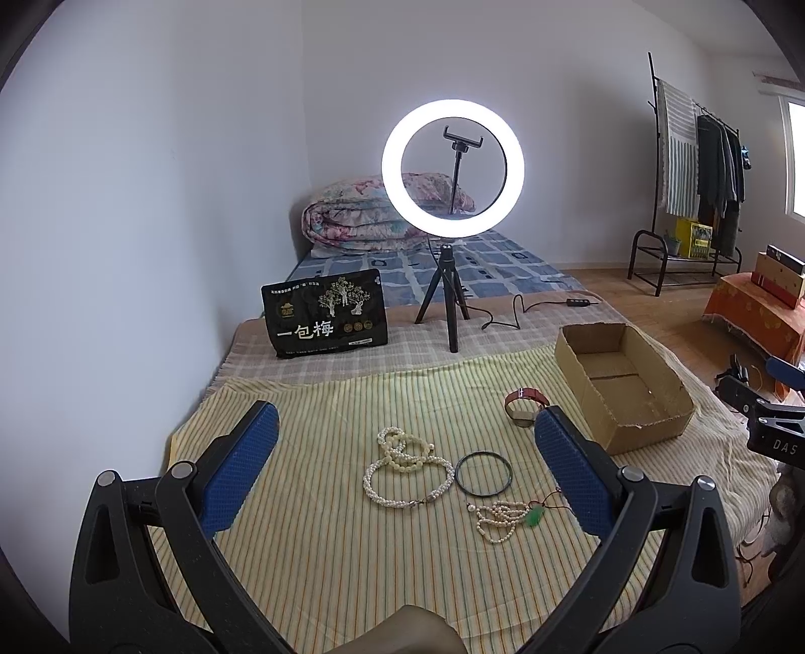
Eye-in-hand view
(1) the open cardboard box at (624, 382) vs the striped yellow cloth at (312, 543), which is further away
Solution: The open cardboard box
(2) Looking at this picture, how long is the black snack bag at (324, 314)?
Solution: Approx. 0.237 m
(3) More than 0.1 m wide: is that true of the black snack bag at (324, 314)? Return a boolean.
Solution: True
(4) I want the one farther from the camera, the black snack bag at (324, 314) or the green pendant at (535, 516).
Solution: The black snack bag
